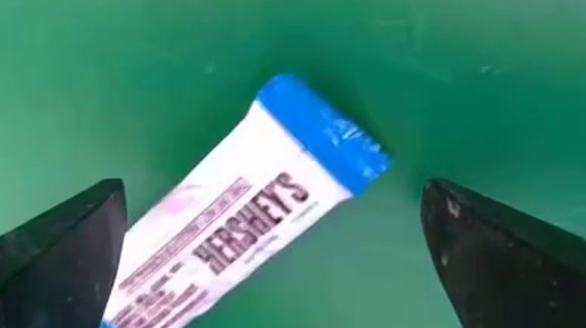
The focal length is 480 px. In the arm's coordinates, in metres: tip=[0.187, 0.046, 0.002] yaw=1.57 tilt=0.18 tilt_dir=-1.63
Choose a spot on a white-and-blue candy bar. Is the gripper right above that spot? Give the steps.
White-and-blue candy bar: pixel (230, 222)
Where the gripper would land: (280, 198)
Gap right in the picture ≈ -0.011 m
Gap up in the picture ≈ -0.005 m
Picture right, in the arm's axes = (cos(yaw), sin(yaw)) = (cos(1.57), sin(1.57)) = (0.001, 1.000)
Picture up, in the arm's axes = (-sin(yaw), cos(yaw)) = (-1.000, 0.001)
Move = gap right * picture right + gap up * picture up = -0.011 * (0.001, 1.000) + (-0.005) * (-1.000, 0.001) = (0.005, -0.011) m
Goal = tip + move = (0.187, 0.046) + (0.005, -0.011) = (0.192, 0.035) m
Distance to move = sqrt(0.005^2 + (-0.011)^2) = 0.012 m
Lined up (within 0.02 m)? 0.012 < 0.02, so yes
